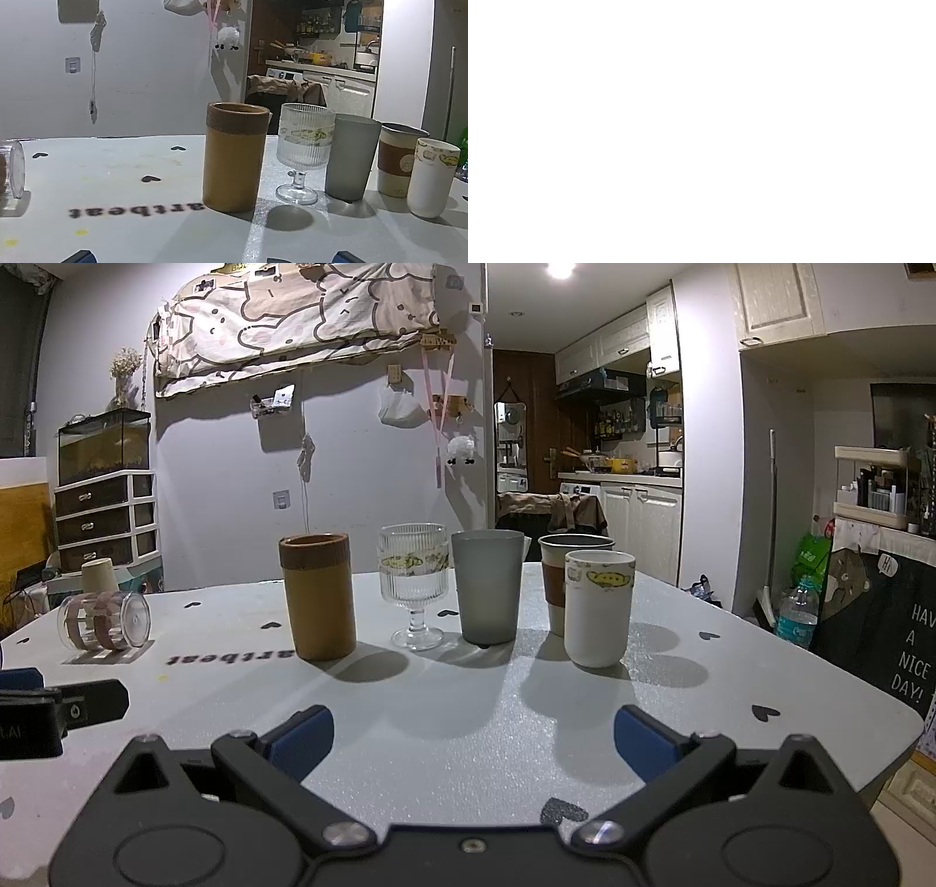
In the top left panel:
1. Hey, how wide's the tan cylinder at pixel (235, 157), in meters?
0.068
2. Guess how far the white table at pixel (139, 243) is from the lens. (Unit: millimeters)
331
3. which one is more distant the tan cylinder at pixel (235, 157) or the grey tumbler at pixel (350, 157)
grey tumbler
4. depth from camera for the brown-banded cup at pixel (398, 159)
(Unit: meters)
0.469
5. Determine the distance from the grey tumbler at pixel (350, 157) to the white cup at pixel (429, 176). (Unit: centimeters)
11.3
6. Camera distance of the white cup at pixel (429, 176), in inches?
15.7
